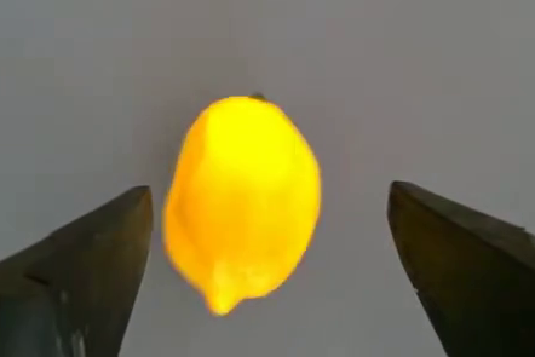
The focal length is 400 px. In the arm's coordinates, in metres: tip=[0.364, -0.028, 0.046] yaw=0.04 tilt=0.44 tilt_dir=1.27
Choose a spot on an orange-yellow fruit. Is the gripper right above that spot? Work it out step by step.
Orange-yellow fruit: pixel (243, 199)
Going straight down, the gripper lands at: (259, 202)
Error right in the picture ~ -0.005 m
Error up in the picture ~ 0.001 m
Picture right, in the arm's axes = (cos(yaw), sin(yaw)) = (cos(0.04), sin(0.04)) = (0.999, 0.040)
Picture up, in the arm's axes = (-sin(yaw), cos(yaw)) = (-0.040, 0.999)
Move = error right * picture right + error up * picture up = -0.005 * (0.999, 0.040) + 0.001 * (-0.040, 0.999) = (-0.005, 0.001) m
Target = tip + move = (0.364, -0.028) + (-0.005, 0.001) = (0.359, -0.027) m
Distance to move = sqrt((-0.005)**2 + 0.001**2) = 0.005 m
Lined up (within 0.02 m)? 0.005 < 0.02, so yes
